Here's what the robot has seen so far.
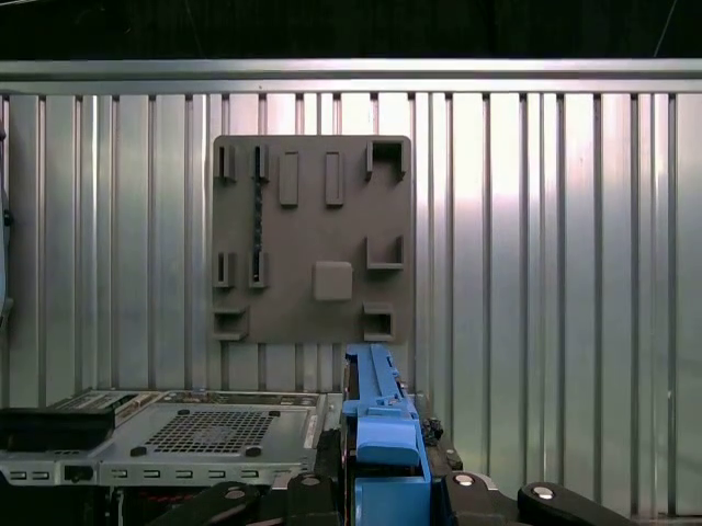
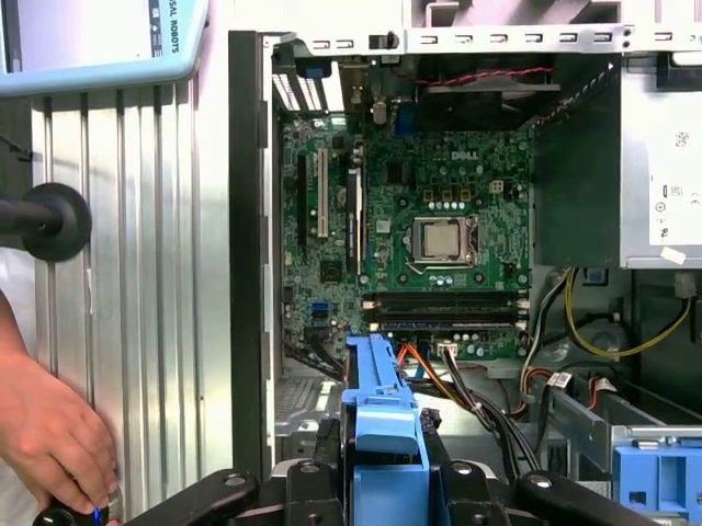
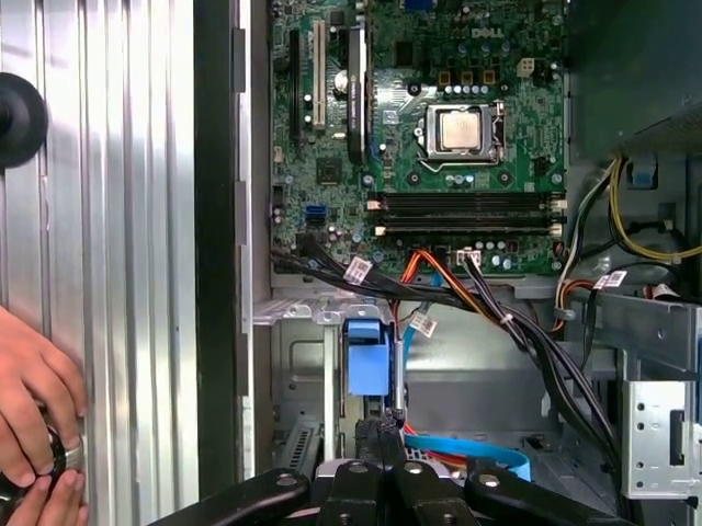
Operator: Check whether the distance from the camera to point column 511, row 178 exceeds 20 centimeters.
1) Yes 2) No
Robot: 1) Yes
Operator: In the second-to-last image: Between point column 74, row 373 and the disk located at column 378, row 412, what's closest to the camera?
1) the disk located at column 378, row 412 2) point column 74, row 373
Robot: 1) the disk located at column 378, row 412
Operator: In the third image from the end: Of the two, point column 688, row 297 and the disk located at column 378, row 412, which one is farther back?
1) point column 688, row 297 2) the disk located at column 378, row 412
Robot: 1) point column 688, row 297
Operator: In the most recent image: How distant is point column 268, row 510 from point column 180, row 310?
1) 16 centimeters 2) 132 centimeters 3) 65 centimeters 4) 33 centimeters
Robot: 4) 33 centimeters
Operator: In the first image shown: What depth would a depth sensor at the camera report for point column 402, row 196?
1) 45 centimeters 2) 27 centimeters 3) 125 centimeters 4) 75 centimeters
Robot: 1) 45 centimeters
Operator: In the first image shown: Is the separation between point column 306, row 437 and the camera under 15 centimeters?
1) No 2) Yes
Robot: 1) No
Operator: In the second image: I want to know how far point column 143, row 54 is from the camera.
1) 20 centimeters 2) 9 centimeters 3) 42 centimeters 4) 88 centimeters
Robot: 3) 42 centimeters
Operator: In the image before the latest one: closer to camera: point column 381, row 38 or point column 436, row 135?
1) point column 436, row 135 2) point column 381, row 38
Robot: 2) point column 381, row 38
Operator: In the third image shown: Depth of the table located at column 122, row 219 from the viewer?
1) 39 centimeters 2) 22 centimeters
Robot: 1) 39 centimeters
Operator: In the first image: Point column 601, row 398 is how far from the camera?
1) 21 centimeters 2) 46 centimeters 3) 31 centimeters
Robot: 2) 46 centimeters
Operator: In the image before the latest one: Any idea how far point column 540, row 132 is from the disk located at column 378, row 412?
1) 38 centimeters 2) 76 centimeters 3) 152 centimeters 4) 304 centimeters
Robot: 1) 38 centimeters
